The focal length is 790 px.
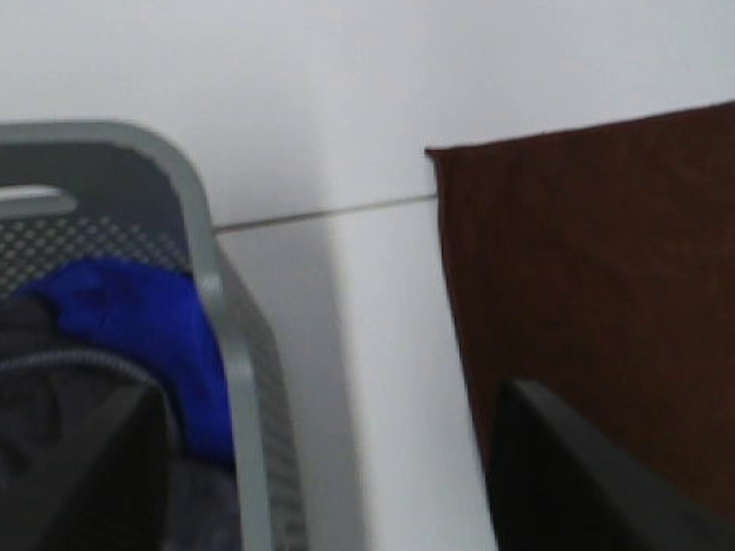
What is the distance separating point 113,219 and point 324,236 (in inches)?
5.95

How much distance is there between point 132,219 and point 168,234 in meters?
0.02

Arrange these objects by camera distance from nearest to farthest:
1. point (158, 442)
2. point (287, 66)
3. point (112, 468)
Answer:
point (112, 468) → point (158, 442) → point (287, 66)

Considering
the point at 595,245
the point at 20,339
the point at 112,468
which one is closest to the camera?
the point at 112,468

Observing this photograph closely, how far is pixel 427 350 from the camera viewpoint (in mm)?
454

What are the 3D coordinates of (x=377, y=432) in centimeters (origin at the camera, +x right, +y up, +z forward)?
(0.5, -8.6, 44.2)

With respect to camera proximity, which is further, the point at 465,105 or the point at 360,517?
the point at 465,105

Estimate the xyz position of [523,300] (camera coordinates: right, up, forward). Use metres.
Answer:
(0.088, -0.014, 0.458)

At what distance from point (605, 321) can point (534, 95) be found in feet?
0.48

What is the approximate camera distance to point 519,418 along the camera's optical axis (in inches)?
4.30

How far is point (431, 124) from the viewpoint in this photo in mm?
496

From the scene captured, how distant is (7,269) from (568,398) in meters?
0.30

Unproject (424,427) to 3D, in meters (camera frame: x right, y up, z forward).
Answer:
(0.031, -0.083, 0.441)

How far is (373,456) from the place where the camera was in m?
0.44

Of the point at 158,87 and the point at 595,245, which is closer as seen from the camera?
the point at 595,245

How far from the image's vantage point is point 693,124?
482 mm

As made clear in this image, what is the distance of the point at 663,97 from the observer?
489 mm

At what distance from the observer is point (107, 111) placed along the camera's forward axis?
519mm

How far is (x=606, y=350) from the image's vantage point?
445mm

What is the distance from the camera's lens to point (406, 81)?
50.7cm

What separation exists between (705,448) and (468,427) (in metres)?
0.12

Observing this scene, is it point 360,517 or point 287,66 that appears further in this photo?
point 287,66

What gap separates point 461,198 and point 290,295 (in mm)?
118
